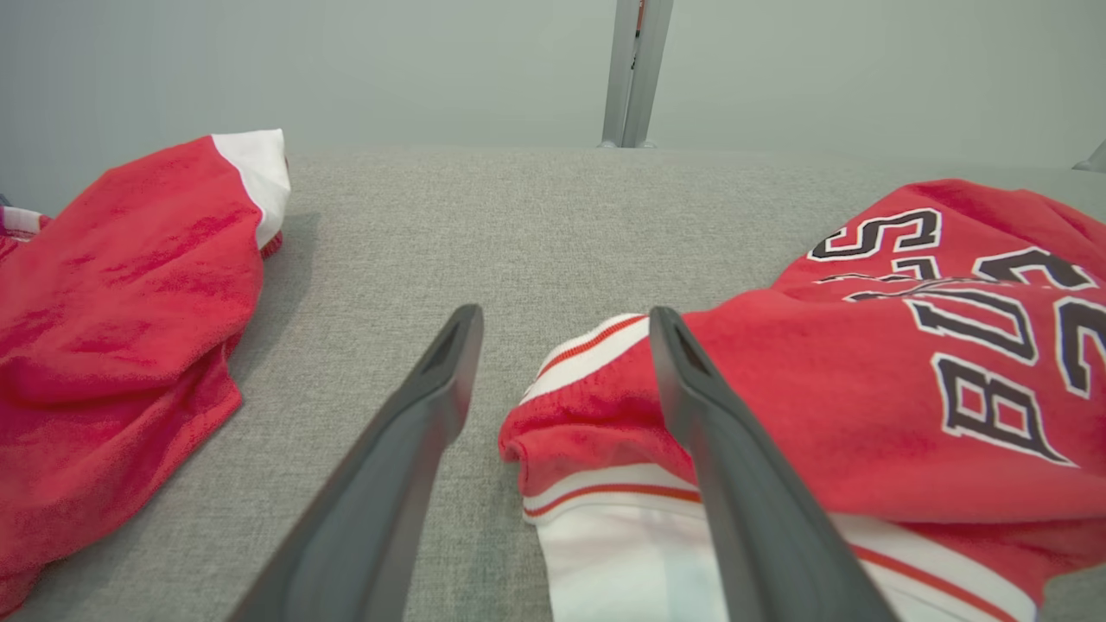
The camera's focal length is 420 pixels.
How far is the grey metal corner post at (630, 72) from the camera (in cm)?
62.6
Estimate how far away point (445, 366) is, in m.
0.084
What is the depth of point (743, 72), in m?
0.613
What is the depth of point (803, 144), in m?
0.688
